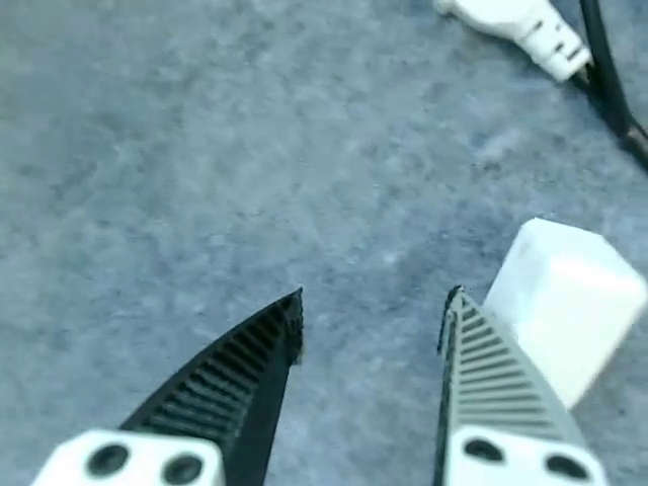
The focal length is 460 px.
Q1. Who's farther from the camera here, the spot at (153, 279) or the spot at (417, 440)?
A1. The spot at (153, 279).

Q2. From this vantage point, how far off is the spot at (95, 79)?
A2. 17.1 centimetres.

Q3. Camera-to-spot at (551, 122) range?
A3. 12.2 centimetres.

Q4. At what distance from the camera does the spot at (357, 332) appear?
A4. 15.0 centimetres.

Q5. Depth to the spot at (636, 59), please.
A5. 11.3 centimetres.

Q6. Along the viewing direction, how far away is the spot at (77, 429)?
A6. 20.4 centimetres.

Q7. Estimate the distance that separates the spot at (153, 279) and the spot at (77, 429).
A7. 8.7 centimetres.

